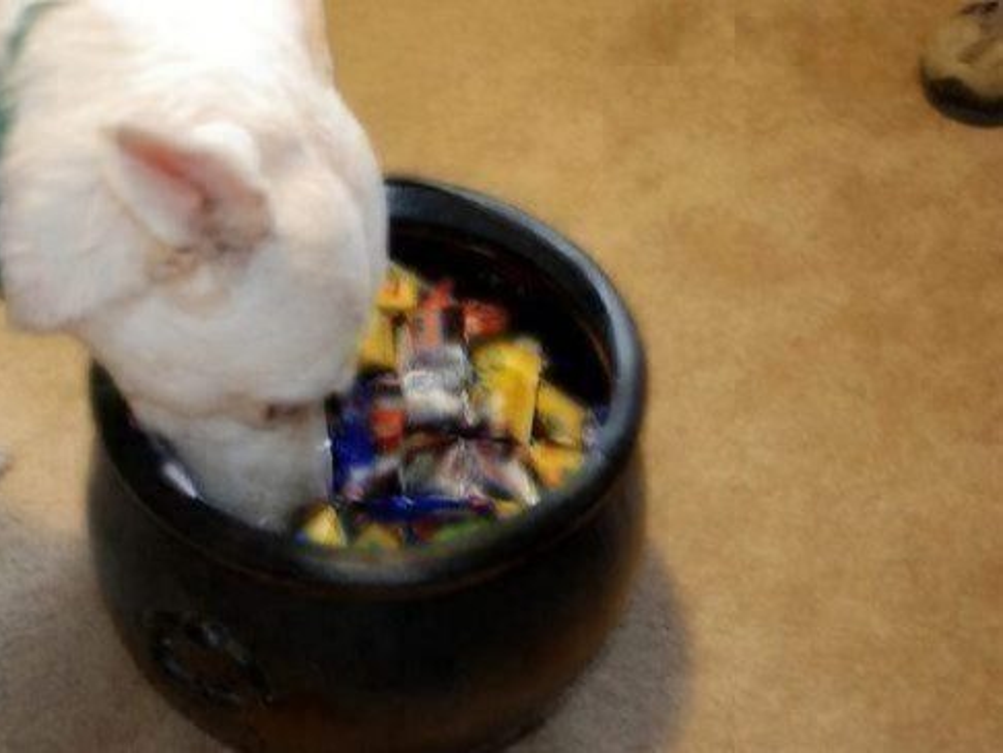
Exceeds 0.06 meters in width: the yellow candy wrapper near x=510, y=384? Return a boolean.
false
